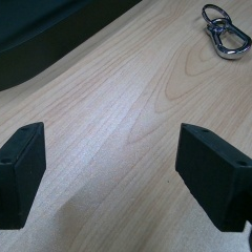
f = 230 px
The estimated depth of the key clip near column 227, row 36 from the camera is 20.7cm.
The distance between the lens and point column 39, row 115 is 14.8cm.
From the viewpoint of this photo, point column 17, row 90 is 16.0cm away.
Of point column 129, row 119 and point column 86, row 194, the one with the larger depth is point column 129, row 119.
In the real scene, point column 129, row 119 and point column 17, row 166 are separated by 9.5cm, point to point.
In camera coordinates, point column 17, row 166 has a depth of 6.4cm.
